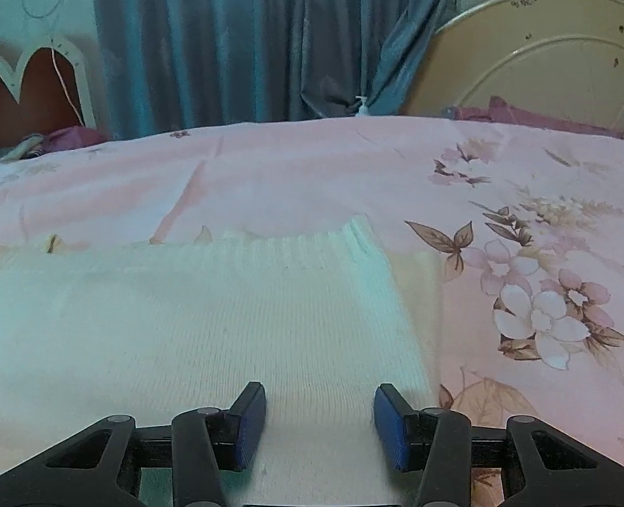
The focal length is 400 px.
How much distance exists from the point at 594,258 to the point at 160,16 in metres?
1.53

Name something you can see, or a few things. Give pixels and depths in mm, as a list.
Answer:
- bedspread (567,275): 232 mm

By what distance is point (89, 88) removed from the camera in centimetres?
141.2

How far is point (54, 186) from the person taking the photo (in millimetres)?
362

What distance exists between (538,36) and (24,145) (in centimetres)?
209.6

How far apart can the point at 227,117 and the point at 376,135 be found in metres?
1.21

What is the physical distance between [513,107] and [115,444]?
5.567 ft

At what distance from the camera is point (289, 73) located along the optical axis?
1.37 metres

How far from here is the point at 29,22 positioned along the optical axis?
1.23 meters

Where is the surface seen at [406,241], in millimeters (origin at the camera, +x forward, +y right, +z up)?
(270, 63, 9)

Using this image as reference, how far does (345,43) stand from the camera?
132.8 centimetres

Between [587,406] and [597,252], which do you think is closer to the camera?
[587,406]

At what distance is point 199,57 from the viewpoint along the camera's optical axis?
1.34 m

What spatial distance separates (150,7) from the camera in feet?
3.96

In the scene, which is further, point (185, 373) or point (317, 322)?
point (317, 322)

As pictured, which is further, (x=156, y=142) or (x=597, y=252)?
(x=156, y=142)

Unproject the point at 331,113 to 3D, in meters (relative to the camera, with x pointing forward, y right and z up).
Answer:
(1.421, 0.070, 0.512)

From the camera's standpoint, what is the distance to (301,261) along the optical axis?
20.3 cm
